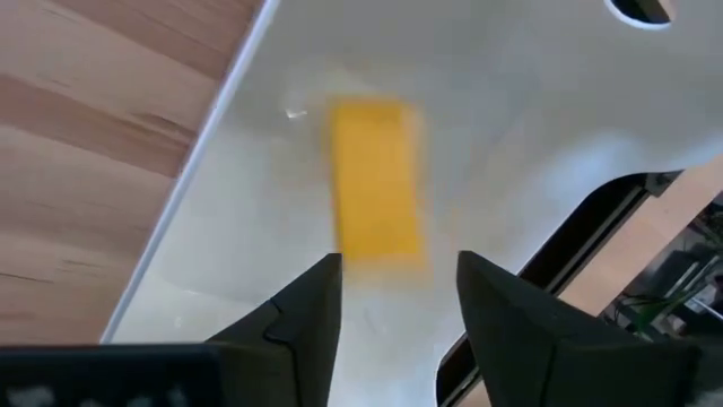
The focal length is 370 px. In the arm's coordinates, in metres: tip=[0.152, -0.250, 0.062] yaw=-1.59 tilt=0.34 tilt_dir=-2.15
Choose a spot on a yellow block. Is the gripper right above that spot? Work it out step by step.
Yellow block: at (376, 195)
Going straight down, the gripper lands at: (354, 184)
Error right in the image ≈ 0.009 m
Error up in the image ≈ -0.005 m
Image right, in the arm's axes = (cos(yaw), sin(yaw)) = (cos(-1.59), sin(-1.59)) = (-0.019, -1.000)
Image up, in the arm's axes = (-sin(yaw), cos(yaw)) = (1.000, -0.019)
Move = error right × image right + error up × image up = 0.009 × (-0.019, -1.000) + (-0.005) × (1.000, -0.019) = (-0.005, -0.009) m
New position = tip + move = (0.152, -0.250) + (-0.005, -0.009) = (0.147, -0.259) m
Length of the move = √((-0.005)² + (-0.009)²) = 0.010 m
Lined up (within 0.02 m)? 0.010 < 0.02, so yes
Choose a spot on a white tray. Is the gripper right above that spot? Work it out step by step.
White tray: at (542, 147)
Going straight down, the gripper lands at: (354, 184)
Error right in the image ≈ 0.093 m
Error up in the image ≈ 0.007 m
Image right, in the arm's axes = (cos(yaw), sin(yaw)) = (cos(-1.59), sin(-1.59)) = (-0.019, -1.000)
Image up, in the arm's axes = (-sin(yaw), cos(yaw)) = (1.000, -0.019)
Move = error right × image right + error up × image up = 0.093 × (-0.019, -1.000) + 0.007 × (1.000, -0.019) = (0.005, -0.093) m
New position = tip + move = (0.152, -0.250) + (0.005, -0.093) = (0.157, -0.343) m
Length of the move = √(0.005² + (-0.093)²) = 0.093 m
Lined up (within 0.02 m)? 0.093 ≥ 0.02, so no
